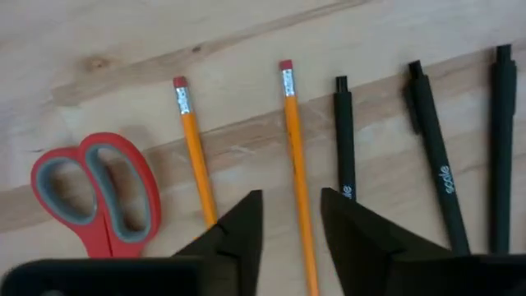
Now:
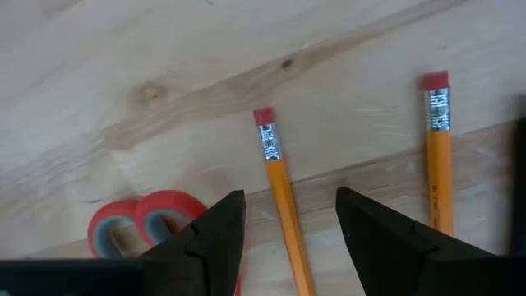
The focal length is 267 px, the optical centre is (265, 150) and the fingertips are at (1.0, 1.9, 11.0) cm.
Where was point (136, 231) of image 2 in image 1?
[75, 175]
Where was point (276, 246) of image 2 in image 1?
[189, 184]
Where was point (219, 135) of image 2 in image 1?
[147, 96]
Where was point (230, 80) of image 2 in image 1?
[157, 57]
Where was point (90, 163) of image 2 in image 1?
[37, 117]
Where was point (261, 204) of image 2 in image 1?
[178, 150]
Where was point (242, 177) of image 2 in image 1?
[164, 128]
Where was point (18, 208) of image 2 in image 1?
out of view
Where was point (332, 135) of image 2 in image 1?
[226, 99]
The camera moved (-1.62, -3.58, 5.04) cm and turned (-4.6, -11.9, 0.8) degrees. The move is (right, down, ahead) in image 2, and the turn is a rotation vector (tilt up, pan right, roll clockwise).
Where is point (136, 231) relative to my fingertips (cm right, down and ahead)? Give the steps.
Match in image 1: (75, 175)
Lens distortion: small
Corrected for the turn = (75, 175) rotated by (4.6, 11.9, -0.8) degrees = (149, 154)
Disparity in y = 154 - 231 = -77 px
Pixels from centre = 154 - 150 = 4 px
Depth = (focal length * move down - pixels from centre * move ahead) / disparity = (267 * (-3.58) - 4 * 5.04) / (-77) = (-955.86 - 20.16) / (-77) = -976.02 / (-77) = 12.7 cm
Right of the camera = (x - centre x) * depth / focal length = (136 - 265) * 12.7 / 267 = -6.1 cm
Down from the camera = (y - centre y) * depth / focal length = (231 - 150) * 12.7 / 267 = 3.9 cm
Offset = (right, down, depth) - fingertips = (-6.1, 3.9, 12.7) - (1.0, 1.9, 11.0) = (-7.1, 2.0, 1.7) cm
Between the fingers? no
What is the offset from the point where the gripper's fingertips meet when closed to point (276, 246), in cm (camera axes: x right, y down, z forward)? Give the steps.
Match in image 1: (189, 184)
Lens distortion: small
Corrected for the turn = (189, 184) rotated by (4.6, 11.9, -0.8) degrees = (247, 162)
Disparity in y = 162 - 246 = -84 px
Pixels from centre = 162 - 150 = 12 px
Depth = (focal length * move down - pixels from centre * move ahead) / disparity = (267 * (-3.58) - 12 * 5.04) / (-84) = (-955.86 - 60.48) / (-84) = -1016.34 / (-84) = 12.1 cm
Right of the camera = (x - centre x) * depth / focal length = (276 - 265) * 12.1 / 267 = 0.5 cm
Down from the camera = (y - centre y) * depth / focal length = (246 - 150) * 12.1 / 267 = 4.4 cm
Offset = (right, down, depth) - fingertips = (0.5, 4.4, 12.1) - (1.0, 1.9, 11.0) = (-0.5, 2.5, 1.1) cm
Between the fingers? no
